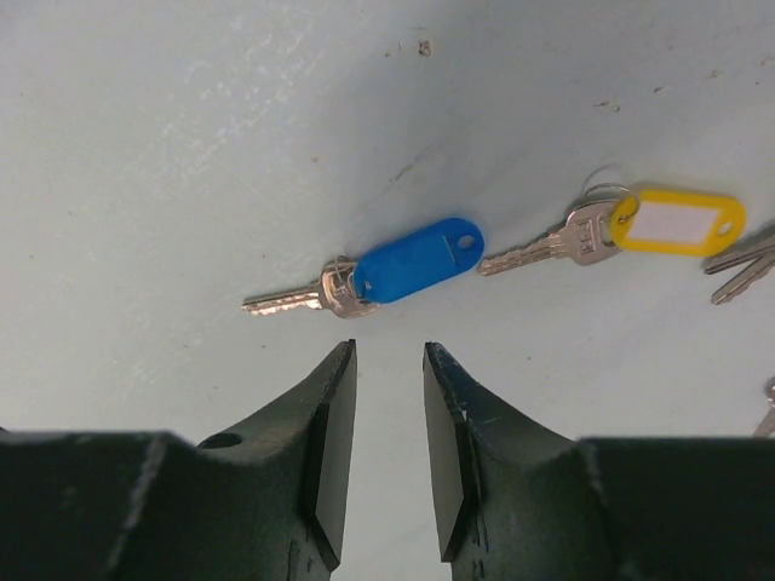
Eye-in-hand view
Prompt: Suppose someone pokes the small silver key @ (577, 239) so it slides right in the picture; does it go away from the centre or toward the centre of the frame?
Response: away from the centre

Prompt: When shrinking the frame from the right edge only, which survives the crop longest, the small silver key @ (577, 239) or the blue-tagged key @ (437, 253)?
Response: the blue-tagged key

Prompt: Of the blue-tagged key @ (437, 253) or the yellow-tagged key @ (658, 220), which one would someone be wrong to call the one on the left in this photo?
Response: the yellow-tagged key

